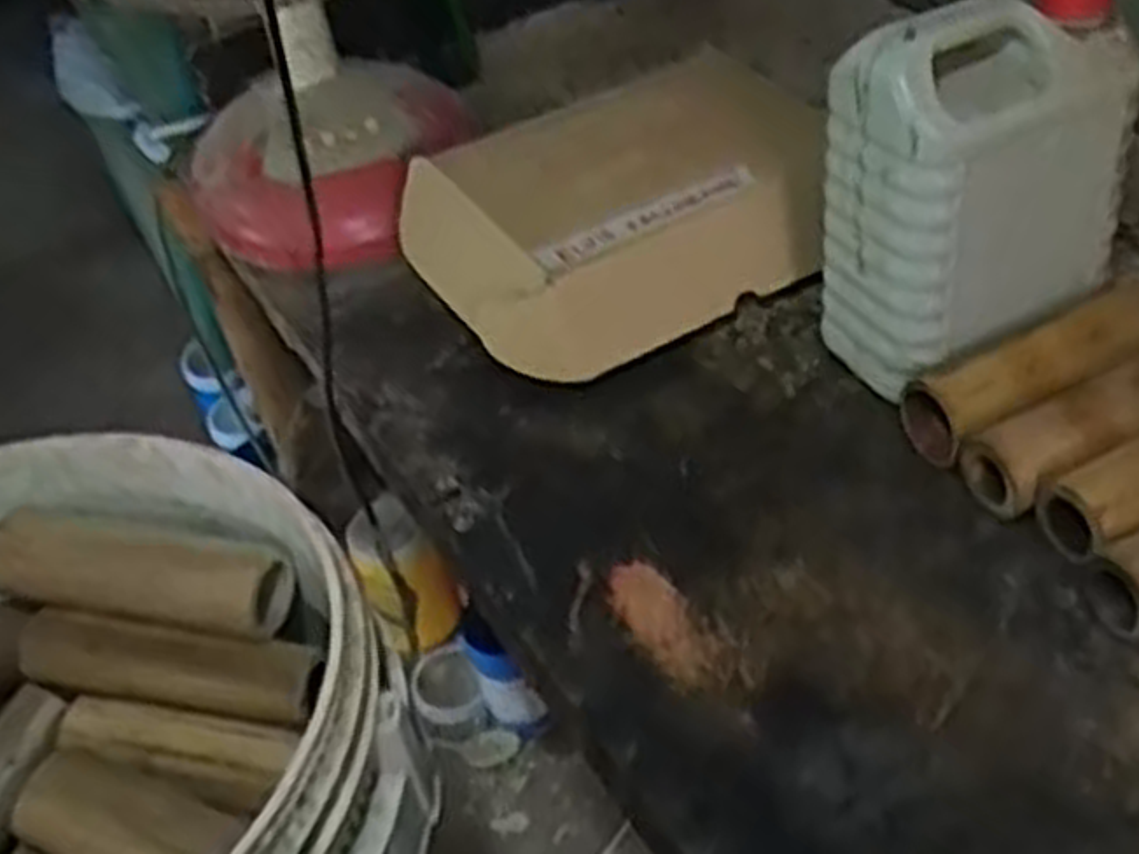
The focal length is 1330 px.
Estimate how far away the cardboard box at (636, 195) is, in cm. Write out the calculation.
Opposite edges: (416, 273), (824, 117)
True size ≈ 30.9 cm
Size in the image = √((824 - 416)² + (273 - 117)²) = 437 px
Distance from the camera = focal length · true size / size in the image = 1330 · 30.9 / 437 = 94.0 cm
